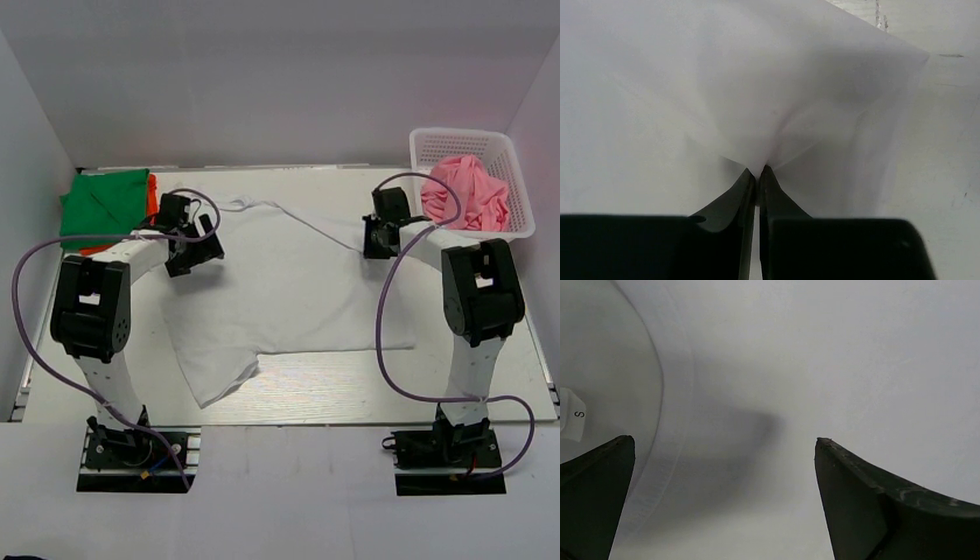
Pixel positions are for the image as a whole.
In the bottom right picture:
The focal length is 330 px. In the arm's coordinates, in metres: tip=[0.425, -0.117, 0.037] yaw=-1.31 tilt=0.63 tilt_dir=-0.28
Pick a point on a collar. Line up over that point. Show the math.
Collar: pixel (671, 372)
Where the gripper would land: (709, 426)
Error right in the picture ≈ -0.019 m
Error up in the picture ≈ 0.031 m
Picture right, in the arm's axes = (cos(yaw), sin(yaw)) = (cos(-1.31), sin(-1.31)) = (0.258, -0.966)
Picture up, in the arm's axes = (-sin(yaw), cos(yaw)) = (0.966, 0.258)
Move = error right × picture right + error up × picture up = -0.019 × (0.258, -0.966) + 0.031 × (0.966, 0.258) = (0.025, 0.026) m
Target = tip + move = (0.425, -0.117) + (0.025, 0.026) = (0.450, -0.091) m
Length of the move = √(0.025² + 0.026²) = 0.036 m
Lined up already (within 0.02 m)? 0.036 ≥ 0.02, so no
